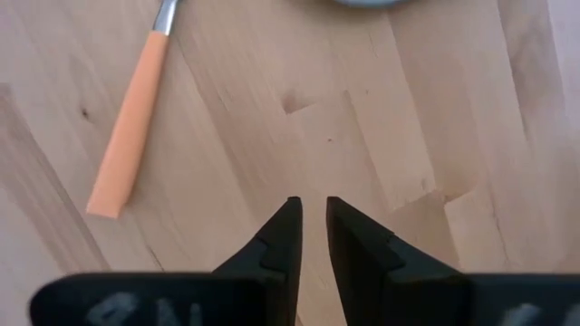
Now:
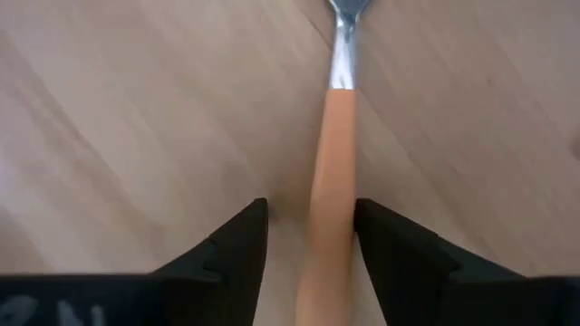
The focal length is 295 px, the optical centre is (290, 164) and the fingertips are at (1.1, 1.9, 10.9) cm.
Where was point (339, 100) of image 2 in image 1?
[154, 39]
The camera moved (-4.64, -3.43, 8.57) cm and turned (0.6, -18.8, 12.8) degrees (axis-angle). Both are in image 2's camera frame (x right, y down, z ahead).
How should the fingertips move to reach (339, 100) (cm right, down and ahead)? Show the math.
Same point in image 1: (154, 39)
Lens distortion: small
Without the rotation = (154, 39) rotated by (-0.6, 18.8, -12.8) degrees = (238, 74)
Parallax in x = 238 - 339 = -101 px
Pixels from centre = 238 - 290 = -52 px
Depth = (focal length × move right - pixels from centre × move ahead) / parallax = (295 × (-4.64) - (-52) × 8.57) / (-101) = (-1368.8 - (-445.64)) / (-101) = -923.16 / (-101) = 9.1 cm
Right of the camera = (x - centre x) × depth / focal length = (339 - 290) × 9.1 / 295 = 1.5 cm
Down from the camera = (y - centre y) × depth / focal length = (100 - 164) × 9.1 / 295 = -2.0 cm
From the fingertips = (right, down, depth) - fingertips = (1.5, -2.0, 9.1) - (1.1, 1.9, 10.9) = (0.4, -3.9, -1.8) cm
Would closing now pinch that exact spot? no
